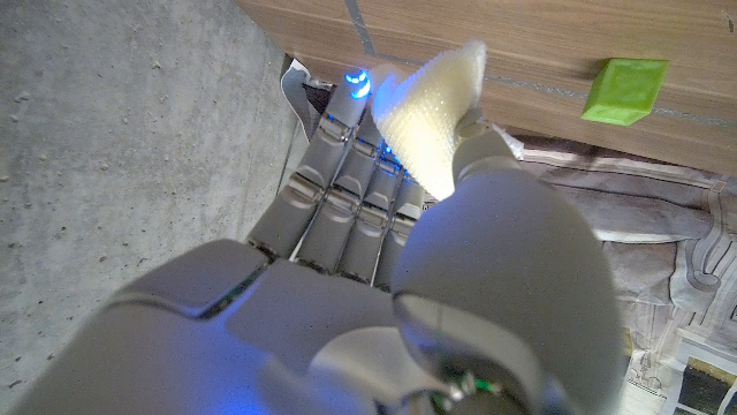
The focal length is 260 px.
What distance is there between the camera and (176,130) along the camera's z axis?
1.307 ft

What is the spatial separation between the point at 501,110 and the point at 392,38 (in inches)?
12.11

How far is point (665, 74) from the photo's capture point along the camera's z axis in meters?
0.309

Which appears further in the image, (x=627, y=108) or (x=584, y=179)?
(x=584, y=179)

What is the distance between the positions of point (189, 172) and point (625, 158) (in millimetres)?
970

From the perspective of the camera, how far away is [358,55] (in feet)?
1.611

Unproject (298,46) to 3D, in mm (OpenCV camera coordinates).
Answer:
(-153, -322, 529)

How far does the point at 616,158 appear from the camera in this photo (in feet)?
2.117

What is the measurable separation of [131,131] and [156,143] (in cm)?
3.5

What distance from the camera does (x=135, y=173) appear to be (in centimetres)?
35.7

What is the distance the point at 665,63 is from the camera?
287 mm

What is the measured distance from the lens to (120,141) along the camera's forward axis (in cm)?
32.9

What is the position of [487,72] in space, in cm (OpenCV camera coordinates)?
(18.6, -21.6, 41.8)

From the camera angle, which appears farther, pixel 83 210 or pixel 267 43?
pixel 267 43

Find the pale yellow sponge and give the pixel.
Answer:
(428, 115)

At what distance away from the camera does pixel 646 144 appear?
54.6 cm

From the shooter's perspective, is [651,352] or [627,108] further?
[651,352]

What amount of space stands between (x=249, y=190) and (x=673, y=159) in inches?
39.01
